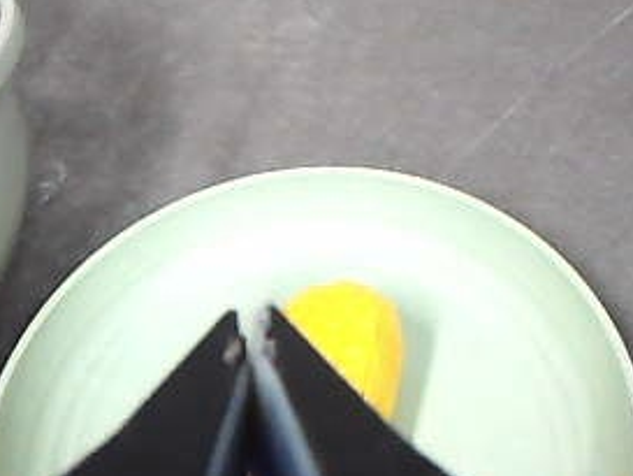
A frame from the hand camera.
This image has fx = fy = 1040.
1. In the actual world, the corn at (x=344, y=333) is how far from the plate at (x=513, y=347), in millimetres?
About 62 mm.
2. What's the as-the-crow-flies distance from point (x=216, y=361) to point (x=263, y=344), in millimetres?
Best guess: 9 mm.
3. Please determine how far apart point (x=274, y=340) and point (x=344, y=198) are. Give it in millimetres.
Best guess: 262 mm.
4. Checking: how far is the plate at (x=513, y=347) from my camera right now, in millimetres?
Around 350 mm.
5. In the actual world, point (x=615, y=77) is how far from point (x=355, y=89), in millimetres?
The distance is about 105 mm.
